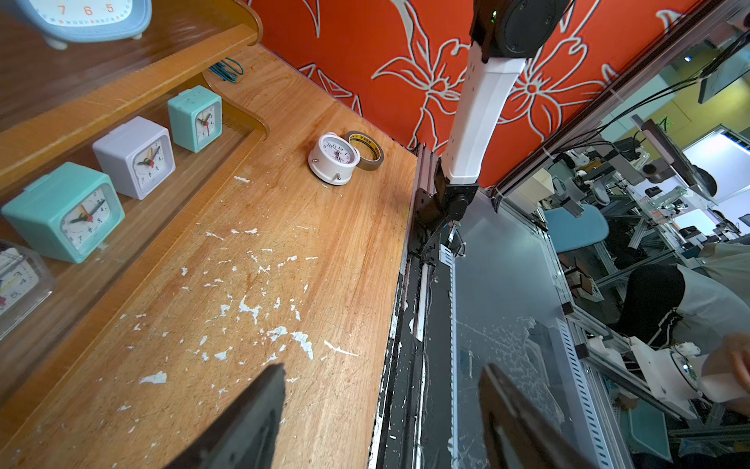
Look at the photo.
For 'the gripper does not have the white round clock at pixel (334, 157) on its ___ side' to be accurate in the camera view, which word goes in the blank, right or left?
right

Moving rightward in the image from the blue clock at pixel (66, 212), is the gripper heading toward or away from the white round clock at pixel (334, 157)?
toward

